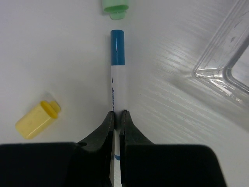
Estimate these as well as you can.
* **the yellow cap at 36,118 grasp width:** 2 centimetres.
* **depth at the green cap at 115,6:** 13 centimetres.
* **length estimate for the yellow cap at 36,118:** 5 centimetres.
